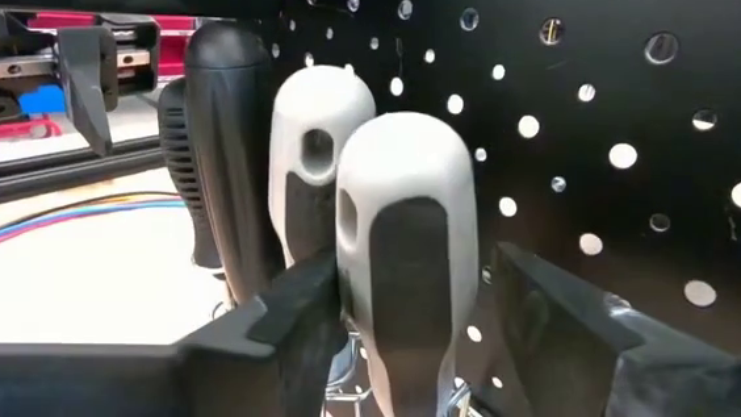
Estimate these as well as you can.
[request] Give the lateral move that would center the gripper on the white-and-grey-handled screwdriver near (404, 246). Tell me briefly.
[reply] From here, 0.006 m left.
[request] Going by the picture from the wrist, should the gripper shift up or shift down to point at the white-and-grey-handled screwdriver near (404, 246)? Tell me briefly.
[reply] Looks like up.
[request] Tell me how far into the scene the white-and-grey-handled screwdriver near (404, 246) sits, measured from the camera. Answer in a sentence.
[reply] It's 0.083 m away.
